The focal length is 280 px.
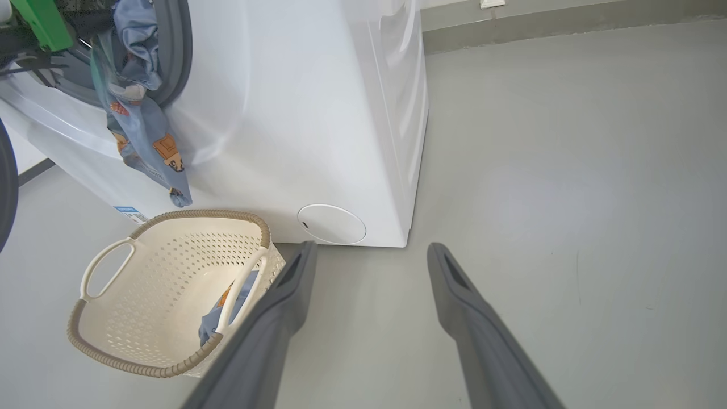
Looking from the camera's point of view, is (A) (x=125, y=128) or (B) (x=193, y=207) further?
(B) (x=193, y=207)

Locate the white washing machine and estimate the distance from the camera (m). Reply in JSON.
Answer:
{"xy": [318, 113], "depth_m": 0.279}

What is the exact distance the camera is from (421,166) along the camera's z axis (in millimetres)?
588

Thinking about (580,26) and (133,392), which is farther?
(580,26)

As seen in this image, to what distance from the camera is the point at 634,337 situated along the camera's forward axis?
0.307 metres

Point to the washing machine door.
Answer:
[5, 188]

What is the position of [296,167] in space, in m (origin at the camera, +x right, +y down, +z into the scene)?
(-0.083, -0.042, 0.349)

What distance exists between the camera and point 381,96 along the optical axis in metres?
0.293

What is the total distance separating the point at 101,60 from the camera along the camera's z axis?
295 mm

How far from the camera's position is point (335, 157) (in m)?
0.320

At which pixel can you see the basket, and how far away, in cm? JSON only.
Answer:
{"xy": [103, 341], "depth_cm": 39.7}

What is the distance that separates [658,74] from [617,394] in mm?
668

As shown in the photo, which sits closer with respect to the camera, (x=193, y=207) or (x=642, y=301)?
(x=642, y=301)

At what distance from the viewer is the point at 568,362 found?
12.27 inches

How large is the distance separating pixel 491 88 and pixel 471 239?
45.0 centimetres

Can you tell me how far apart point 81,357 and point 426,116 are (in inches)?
35.01

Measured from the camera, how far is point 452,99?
0.711m

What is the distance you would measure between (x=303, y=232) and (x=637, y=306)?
0.473 m

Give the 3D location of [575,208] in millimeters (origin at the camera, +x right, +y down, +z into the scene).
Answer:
(334, 13, 432)

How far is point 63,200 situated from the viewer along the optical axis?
1.011 m
